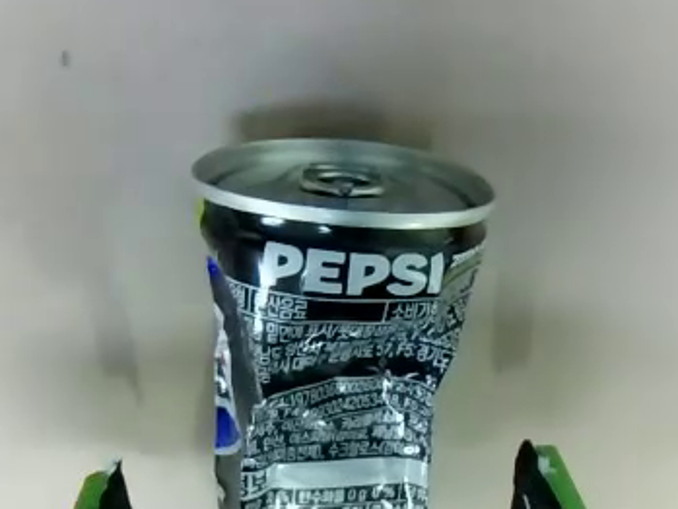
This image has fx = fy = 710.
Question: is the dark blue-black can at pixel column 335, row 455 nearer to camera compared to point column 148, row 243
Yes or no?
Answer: yes

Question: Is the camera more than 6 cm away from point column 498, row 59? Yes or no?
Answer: yes

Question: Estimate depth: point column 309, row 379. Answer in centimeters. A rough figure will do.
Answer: Roughly 11 cm.

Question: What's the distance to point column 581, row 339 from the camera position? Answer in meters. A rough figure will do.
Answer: It's roughly 0.15 m from the lens.

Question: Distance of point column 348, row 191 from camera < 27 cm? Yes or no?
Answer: yes

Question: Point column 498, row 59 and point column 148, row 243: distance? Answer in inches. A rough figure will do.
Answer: It comes to 3 in.

